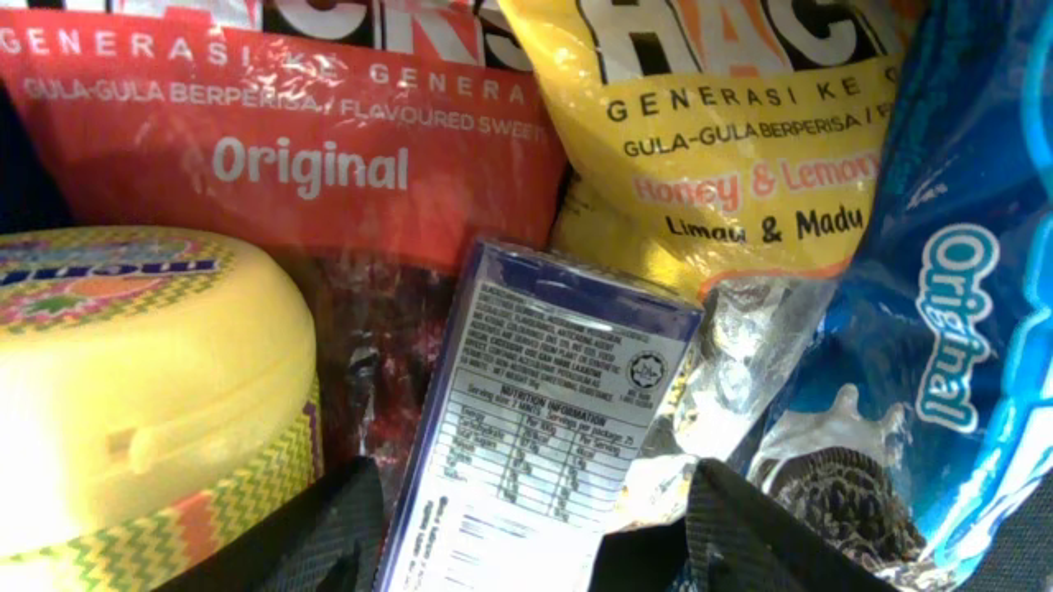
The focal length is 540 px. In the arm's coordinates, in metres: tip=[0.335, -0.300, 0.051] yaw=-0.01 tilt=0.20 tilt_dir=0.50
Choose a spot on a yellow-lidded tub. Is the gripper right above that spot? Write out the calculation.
Yellow-lidded tub: at (158, 328)
Going straight down, the gripper lands at: (525, 485)
Error right in the picture ≈ -0.044 m
Error up in the picture ≈ 0.041 m
Picture right, in the arm's axes = (cos(yaw), sin(yaw)) = (cos(-0.01), sin(-0.01)) = (1.000, -0.010)
Picture up, in the arm's axes = (-sin(yaw), cos(yaw)) = (0.010, 1.000)
Move = error right × picture right + error up × picture up = -0.044 × (1.000, -0.010) + 0.041 × (0.010, 1.000) = (-0.044, 0.041) m
Target = tip + move = (0.335, -0.300) + (-0.044, 0.041) = (0.291, -0.259) m
Length of the move = √((-0.044)² + 0.041²) = 0.060 m
Lined up (within 0.02 m)? 0.060 ≥ 0.02, so no
